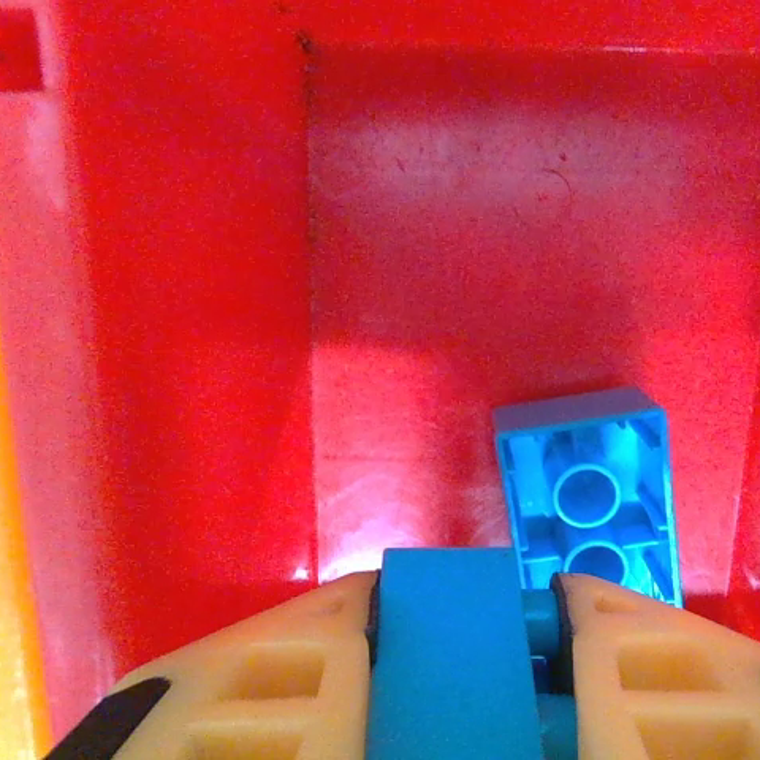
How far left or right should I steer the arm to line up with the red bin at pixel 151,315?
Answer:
Close to 38 millimeters left.
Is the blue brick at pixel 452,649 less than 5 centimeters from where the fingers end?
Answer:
Yep.
